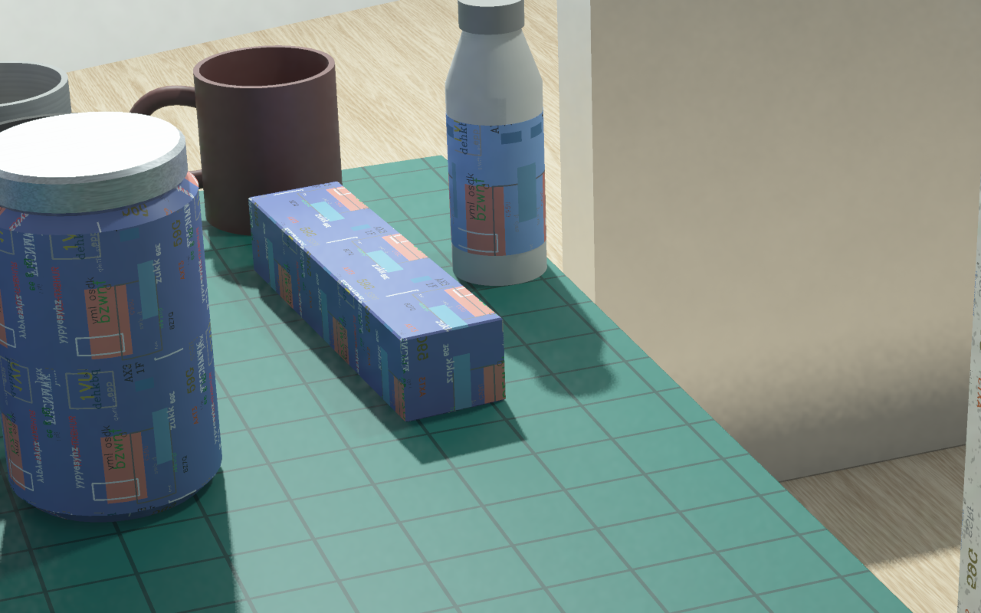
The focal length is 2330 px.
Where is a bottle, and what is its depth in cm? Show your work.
Location: (495, 148)
Edge pixels: (447, 144), (543, 140)
Apparent size = sqrt((543 - 447)**2 + (144 - 140)**2) = 96 px
True size ~ 4.4 cm
Distance = focal length * true size / apparent size = 2330 * 4.4 / 96 = 106.8 cm
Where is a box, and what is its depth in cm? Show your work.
Location: (378, 301)
Edge pixels: (330, 345), (422, 253)
Apparent size = sqrt((422 - 330)**2 + (345 - 253)**2) = 130 px
True size ~ 5.7 cm
Distance = focal length * true size / apparent size = 2330 * 5.7 / 130 = 102.2 cm
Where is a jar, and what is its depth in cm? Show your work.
Location: (104, 318)
Edge pixels: (83, 112), (118, 520)
Apparent size = sqrt((118 - 83)**2 + (520 - 112)**2) = 409 px
True size ~ 15.5 cm
Distance = focal length * true size / apparent size = 2330 * 15.5 / 409 = 88.3 cm
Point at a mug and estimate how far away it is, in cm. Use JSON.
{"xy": [258, 126], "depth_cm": 112.6}
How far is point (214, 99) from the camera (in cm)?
112.9
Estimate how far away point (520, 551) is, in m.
0.850
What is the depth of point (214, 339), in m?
1.035
